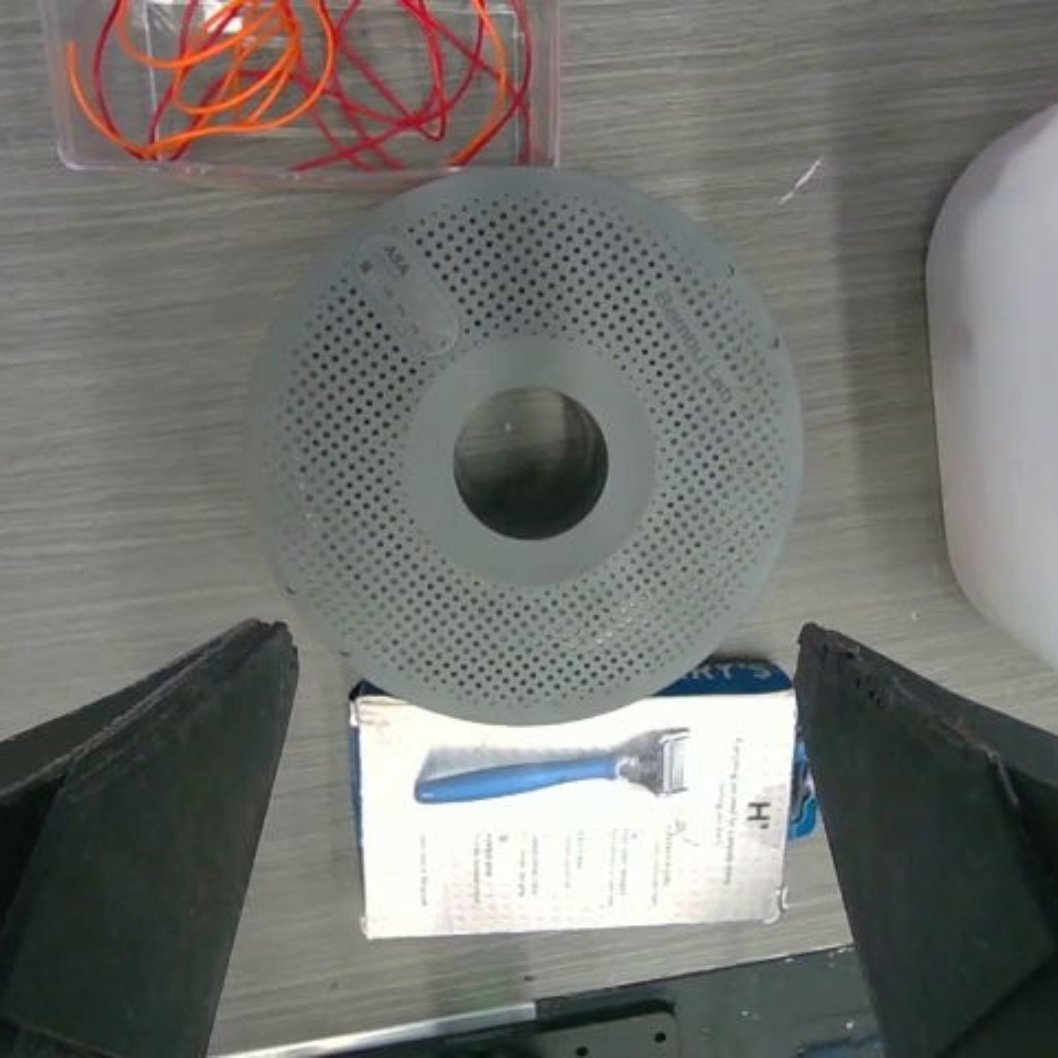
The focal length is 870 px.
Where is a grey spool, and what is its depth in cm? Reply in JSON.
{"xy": [494, 281], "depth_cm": 29.7}
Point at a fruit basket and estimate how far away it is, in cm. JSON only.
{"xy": [1032, 307], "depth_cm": 28.0}
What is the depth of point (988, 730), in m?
0.09
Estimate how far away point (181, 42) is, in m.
0.32
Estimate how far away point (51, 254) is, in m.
0.34
